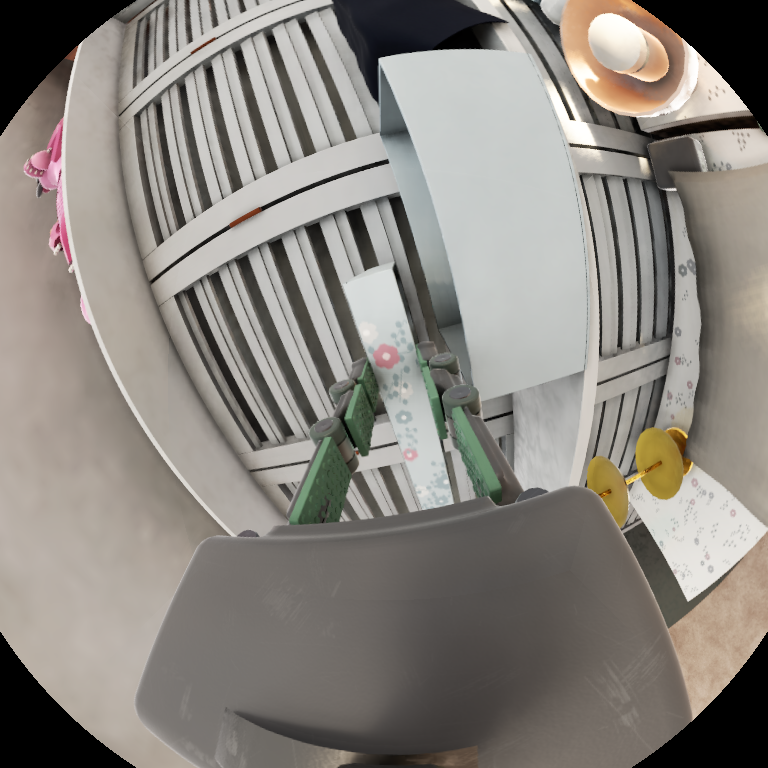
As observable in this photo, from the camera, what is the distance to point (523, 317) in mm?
155

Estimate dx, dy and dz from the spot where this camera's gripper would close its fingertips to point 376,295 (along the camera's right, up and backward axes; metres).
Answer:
(-0.013, 0.051, 0.009)

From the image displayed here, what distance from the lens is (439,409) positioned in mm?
118

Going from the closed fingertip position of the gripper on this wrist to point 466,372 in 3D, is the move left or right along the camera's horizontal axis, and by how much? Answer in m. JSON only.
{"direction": "right", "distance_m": 0.060}

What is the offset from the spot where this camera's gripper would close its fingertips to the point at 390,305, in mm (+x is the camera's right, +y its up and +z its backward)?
(-4, 45, 7)

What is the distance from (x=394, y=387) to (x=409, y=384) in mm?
11

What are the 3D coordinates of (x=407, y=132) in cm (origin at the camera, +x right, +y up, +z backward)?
(2.4, 25.6, -19.7)

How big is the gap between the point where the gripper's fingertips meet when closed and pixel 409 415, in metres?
0.040

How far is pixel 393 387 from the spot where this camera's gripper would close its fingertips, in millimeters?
20

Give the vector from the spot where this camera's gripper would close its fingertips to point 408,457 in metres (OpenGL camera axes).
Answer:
(0.012, -0.062, -0.047)

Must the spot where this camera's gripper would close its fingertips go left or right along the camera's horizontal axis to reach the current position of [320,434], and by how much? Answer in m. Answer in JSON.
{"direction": "left", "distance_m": 0.035}

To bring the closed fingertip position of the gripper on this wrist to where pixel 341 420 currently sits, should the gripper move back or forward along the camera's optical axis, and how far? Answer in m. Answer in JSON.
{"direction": "back", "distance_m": 0.041}

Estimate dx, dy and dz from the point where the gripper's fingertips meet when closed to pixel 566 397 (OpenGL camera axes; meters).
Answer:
(0.164, -0.015, -0.051)

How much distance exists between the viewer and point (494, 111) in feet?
0.294

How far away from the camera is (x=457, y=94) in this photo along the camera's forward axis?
86 mm

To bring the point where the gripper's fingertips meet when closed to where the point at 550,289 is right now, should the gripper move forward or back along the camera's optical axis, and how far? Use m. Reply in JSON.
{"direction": "back", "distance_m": 0.025}

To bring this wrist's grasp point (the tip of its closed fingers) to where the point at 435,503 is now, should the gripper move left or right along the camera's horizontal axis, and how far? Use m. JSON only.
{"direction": "right", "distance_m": 0.041}

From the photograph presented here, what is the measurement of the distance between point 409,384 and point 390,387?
13mm

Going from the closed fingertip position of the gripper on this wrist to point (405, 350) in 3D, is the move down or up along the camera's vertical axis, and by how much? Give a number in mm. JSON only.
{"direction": "up", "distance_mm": 19}

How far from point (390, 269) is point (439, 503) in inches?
8.24
